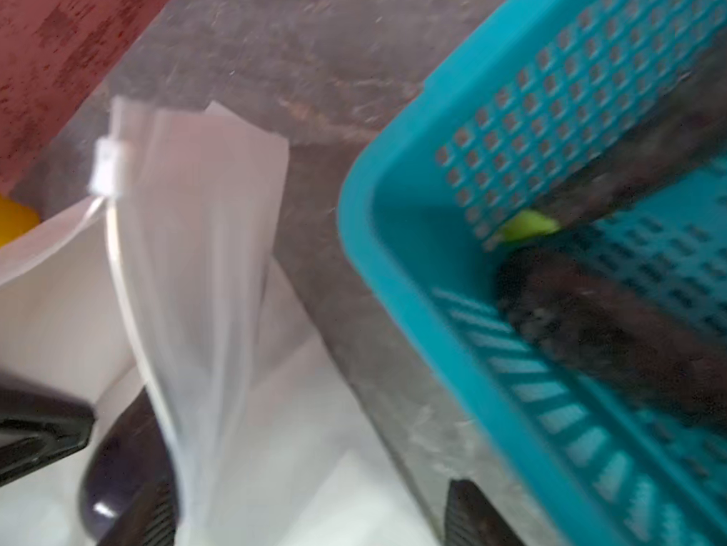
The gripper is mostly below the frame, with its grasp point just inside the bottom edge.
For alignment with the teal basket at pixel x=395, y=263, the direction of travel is right.
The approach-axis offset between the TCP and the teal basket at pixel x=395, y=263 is 8 cm.
